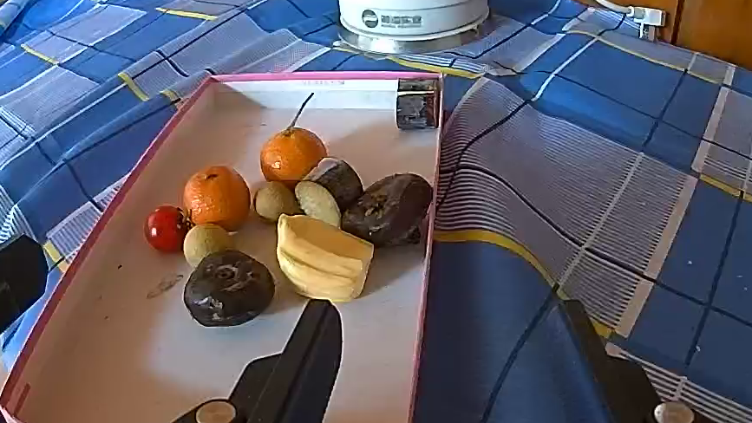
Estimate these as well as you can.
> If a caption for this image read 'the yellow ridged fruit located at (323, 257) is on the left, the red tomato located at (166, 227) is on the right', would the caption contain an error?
Yes.
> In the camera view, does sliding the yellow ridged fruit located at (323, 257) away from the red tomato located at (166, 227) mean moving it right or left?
Right.
